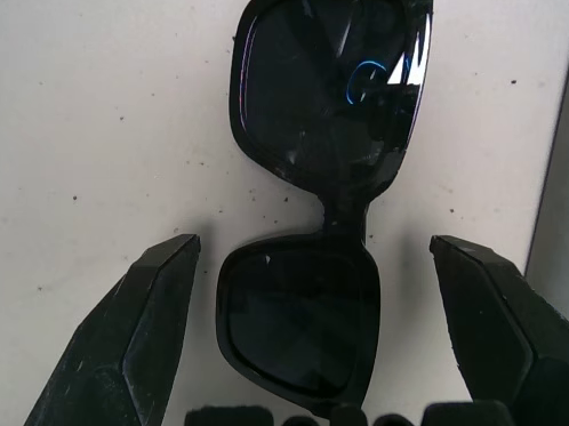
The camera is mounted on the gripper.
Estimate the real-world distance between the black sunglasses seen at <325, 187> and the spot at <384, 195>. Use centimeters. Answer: 2.7 centimeters
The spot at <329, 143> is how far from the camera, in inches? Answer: 4.9 inches
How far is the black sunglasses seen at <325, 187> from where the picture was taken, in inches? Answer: 5.0 inches
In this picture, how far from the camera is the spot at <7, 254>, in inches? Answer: 5.2 inches
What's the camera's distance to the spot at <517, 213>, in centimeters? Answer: 15.3 centimeters
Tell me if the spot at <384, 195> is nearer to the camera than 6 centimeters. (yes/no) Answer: no
